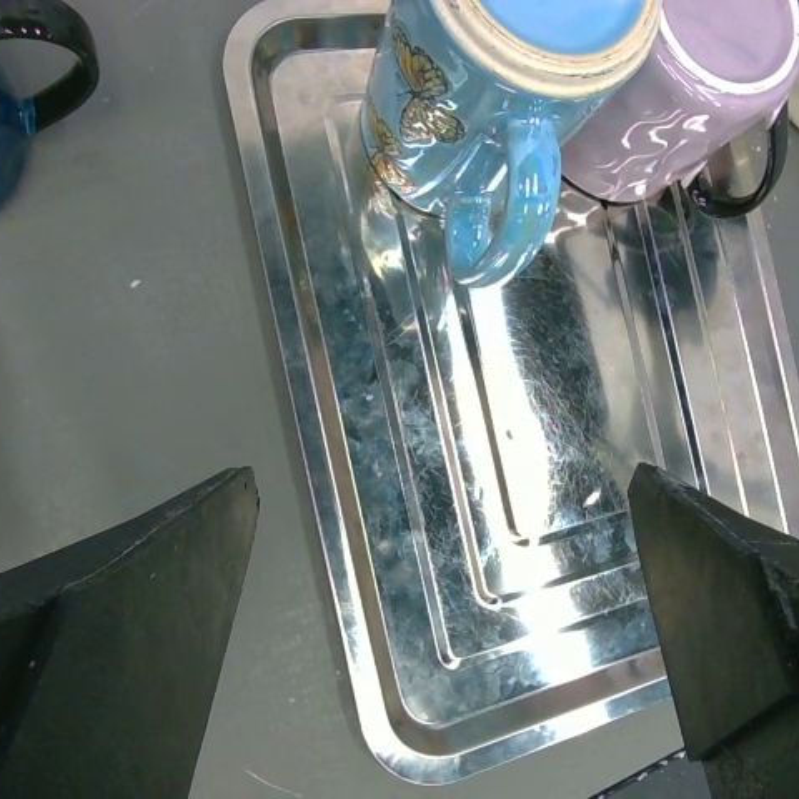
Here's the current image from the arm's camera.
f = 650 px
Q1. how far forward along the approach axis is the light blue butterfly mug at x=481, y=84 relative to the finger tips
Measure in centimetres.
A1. 12.5 cm

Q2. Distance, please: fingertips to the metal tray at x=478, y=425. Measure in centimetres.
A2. 15.5 cm

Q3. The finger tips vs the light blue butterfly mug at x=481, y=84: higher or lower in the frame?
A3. Lower

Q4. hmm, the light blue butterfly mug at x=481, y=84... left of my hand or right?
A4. Right

